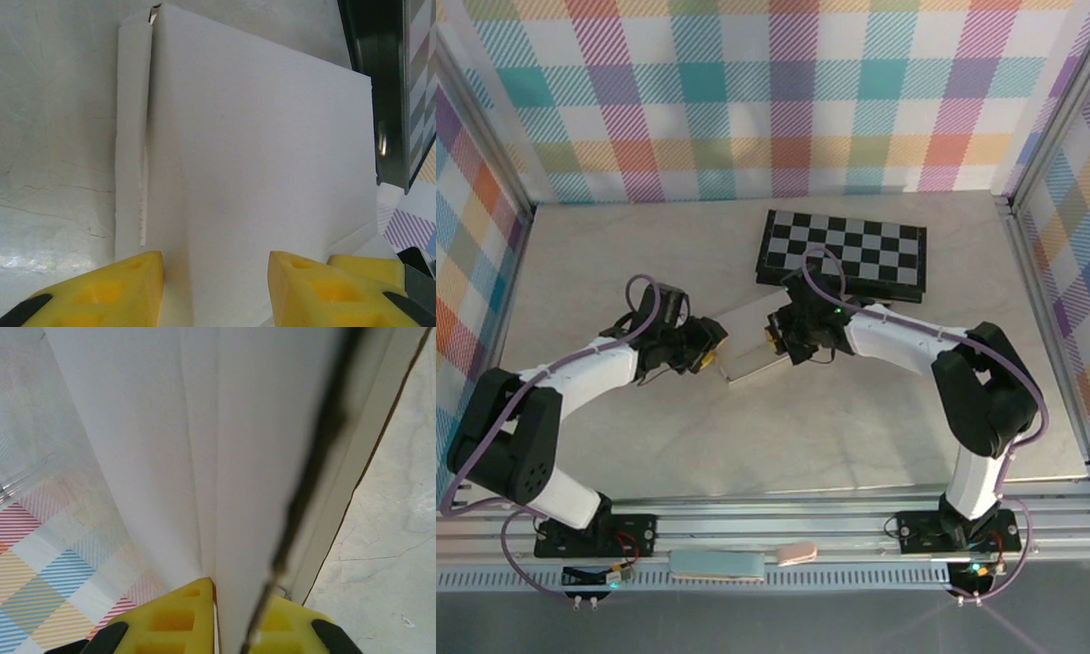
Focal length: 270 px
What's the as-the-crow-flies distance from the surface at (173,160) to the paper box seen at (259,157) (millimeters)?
Approx. 43 millimeters

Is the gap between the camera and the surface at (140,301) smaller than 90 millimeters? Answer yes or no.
Yes

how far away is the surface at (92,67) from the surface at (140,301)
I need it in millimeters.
Approx. 87 millimeters

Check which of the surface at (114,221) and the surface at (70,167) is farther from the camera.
The surface at (114,221)

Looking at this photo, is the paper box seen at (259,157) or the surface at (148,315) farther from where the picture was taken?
The paper box seen at (259,157)

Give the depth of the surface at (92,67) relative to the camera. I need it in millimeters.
Approx. 105 millimeters

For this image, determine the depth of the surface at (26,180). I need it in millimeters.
Approx. 102 millimeters

